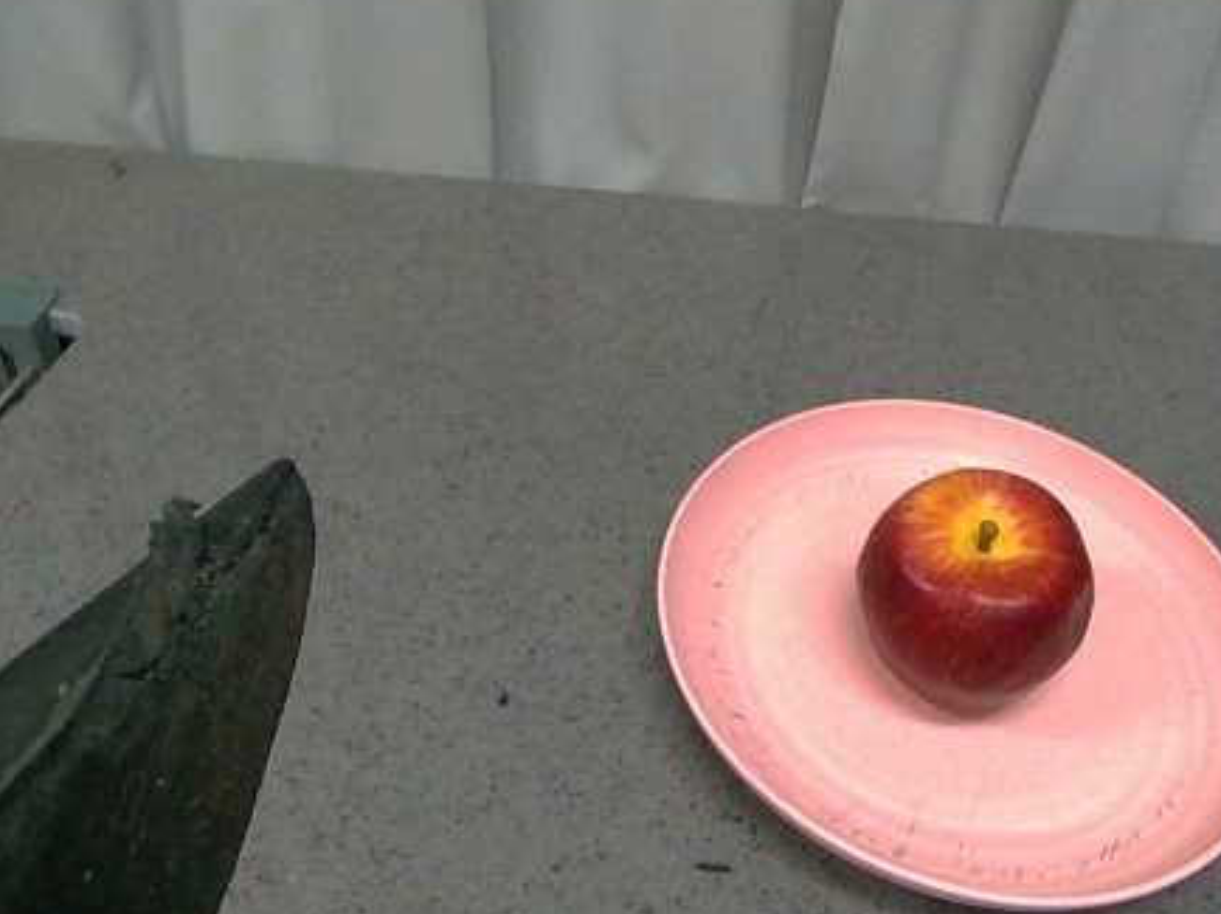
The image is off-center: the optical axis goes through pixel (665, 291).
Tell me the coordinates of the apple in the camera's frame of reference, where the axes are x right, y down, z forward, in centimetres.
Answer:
(10.5, 9.3, 37.6)
